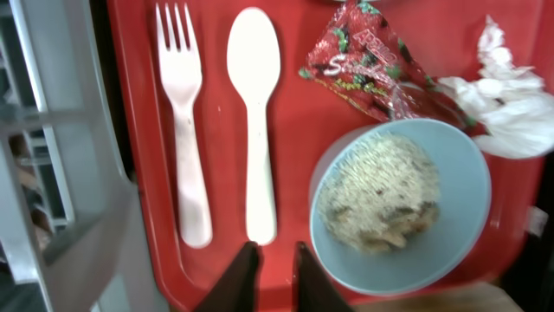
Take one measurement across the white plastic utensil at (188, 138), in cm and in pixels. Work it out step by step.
Physical size: about 13.5 cm
Opposite edges: (178, 49), (202, 246)
Apparent size = sqrt((202 - 178)^2 + (246 - 49)^2) = 198 px
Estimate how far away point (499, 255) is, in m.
0.239
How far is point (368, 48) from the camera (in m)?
0.177
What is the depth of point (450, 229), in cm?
19.8
